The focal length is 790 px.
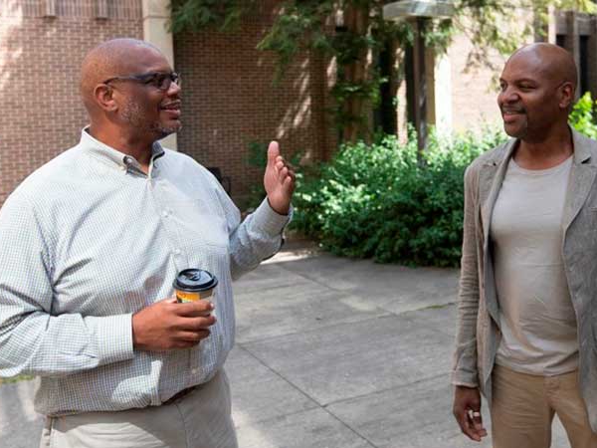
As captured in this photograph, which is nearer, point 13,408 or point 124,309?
point 124,309

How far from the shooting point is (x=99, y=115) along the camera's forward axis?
231 cm

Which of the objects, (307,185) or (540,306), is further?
(307,185)

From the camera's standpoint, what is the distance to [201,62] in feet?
51.4

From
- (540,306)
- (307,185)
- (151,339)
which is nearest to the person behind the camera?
(151,339)

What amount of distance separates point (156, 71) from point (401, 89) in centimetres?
1559

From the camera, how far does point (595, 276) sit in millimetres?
2343

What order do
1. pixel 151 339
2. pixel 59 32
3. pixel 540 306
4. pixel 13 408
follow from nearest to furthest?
pixel 151 339 < pixel 540 306 < pixel 13 408 < pixel 59 32

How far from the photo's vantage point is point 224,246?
2.40 m

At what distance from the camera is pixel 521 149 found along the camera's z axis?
103 inches

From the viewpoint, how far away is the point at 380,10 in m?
13.4

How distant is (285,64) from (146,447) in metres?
11.2

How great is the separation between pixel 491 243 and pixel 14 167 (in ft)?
42.4

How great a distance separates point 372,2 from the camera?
13.1m

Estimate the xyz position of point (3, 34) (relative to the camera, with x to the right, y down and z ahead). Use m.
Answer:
(-4.97, -3.20, 13.75)

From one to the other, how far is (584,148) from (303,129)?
14.8m

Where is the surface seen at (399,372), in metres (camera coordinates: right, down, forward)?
(0.71, 1.05, 5.54)

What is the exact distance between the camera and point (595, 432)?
7.79 ft

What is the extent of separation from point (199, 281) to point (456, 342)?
3.79 feet

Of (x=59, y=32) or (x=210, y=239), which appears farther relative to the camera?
(x=59, y=32)

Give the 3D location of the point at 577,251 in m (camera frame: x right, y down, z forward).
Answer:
(0.84, 0.08, 2.33)

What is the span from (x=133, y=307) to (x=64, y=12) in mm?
13073

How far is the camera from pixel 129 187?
228 cm
